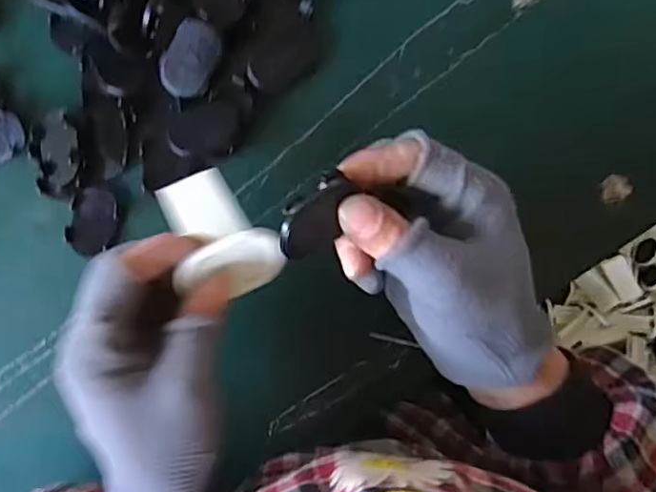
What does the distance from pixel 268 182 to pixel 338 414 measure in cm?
14.9

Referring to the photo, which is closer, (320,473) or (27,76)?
(320,473)

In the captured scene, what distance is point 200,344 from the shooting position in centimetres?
24.0

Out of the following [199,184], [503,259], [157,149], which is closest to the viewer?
[503,259]

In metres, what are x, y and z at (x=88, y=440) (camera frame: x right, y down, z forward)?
(-0.108, 0.087, 0.236)

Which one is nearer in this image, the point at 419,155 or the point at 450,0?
the point at 419,155

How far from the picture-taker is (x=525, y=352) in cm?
26.9

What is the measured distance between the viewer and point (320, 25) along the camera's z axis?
356 mm

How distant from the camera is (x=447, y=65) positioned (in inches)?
14.30

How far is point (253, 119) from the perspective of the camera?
0.347 meters

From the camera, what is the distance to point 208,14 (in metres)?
0.333

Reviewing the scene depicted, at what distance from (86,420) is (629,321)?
859mm

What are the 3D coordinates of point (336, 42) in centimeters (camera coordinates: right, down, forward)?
(0.3, -12.1, 35.8)

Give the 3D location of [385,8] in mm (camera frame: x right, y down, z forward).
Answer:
(32, -141, 363)

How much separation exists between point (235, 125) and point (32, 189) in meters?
0.132

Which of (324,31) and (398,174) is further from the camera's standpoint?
(324,31)

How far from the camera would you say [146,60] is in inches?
13.15

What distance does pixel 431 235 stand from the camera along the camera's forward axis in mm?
251

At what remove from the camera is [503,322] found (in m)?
0.261

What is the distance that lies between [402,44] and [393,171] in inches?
5.40

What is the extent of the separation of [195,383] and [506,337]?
0.459 feet

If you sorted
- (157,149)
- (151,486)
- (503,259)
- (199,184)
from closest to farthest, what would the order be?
(151,486) → (503,259) → (199,184) → (157,149)

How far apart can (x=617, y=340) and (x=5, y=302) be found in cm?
84.8
